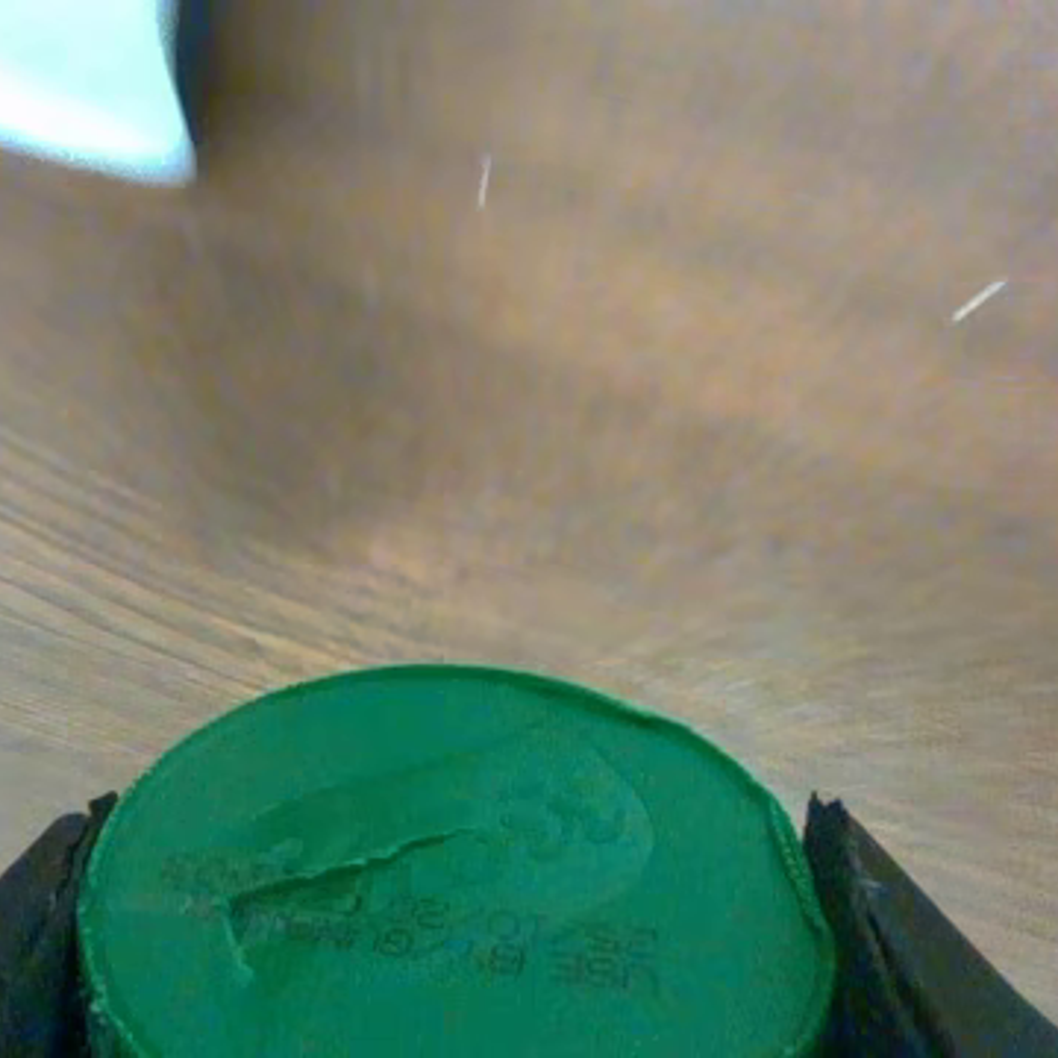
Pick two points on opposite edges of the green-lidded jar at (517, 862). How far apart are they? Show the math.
Physical span ~ 5.6 cm
Opposite edges: (89, 862), (803, 862)
Apparent span = 803 - 89 = 714 px
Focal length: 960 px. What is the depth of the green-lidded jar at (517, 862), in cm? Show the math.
Distance from the camera = focal length * physical span / apparent span = 960 * 5.6 / 714 = 7.5 cm
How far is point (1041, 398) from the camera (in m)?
0.225
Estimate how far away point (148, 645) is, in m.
0.223
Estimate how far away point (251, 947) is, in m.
0.067
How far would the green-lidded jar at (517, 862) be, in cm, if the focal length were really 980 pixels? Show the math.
Distance from the camera = focal length * physical span / apparent span = 980 * 5.6 / 714 = 7.7 cm
